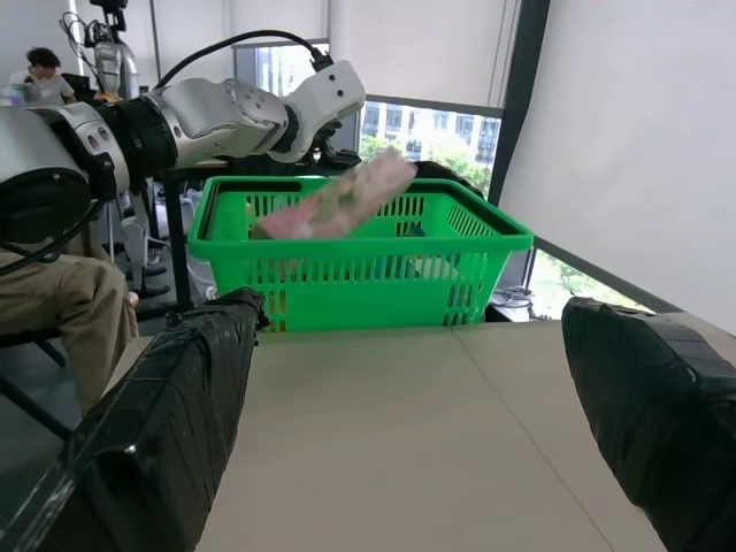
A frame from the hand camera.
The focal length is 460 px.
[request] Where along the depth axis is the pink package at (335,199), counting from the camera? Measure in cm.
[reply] roughly 54.4 centimetres
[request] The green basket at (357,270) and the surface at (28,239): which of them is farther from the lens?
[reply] the green basket at (357,270)
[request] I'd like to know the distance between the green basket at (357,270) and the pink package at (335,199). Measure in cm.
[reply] roughly 9.0 centimetres
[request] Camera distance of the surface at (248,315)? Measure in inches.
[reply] roughly 3.7 inches
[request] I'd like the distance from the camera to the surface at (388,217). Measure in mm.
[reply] roughly 779 millimetres
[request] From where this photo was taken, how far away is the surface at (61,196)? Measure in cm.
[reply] roughly 27.5 centimetres
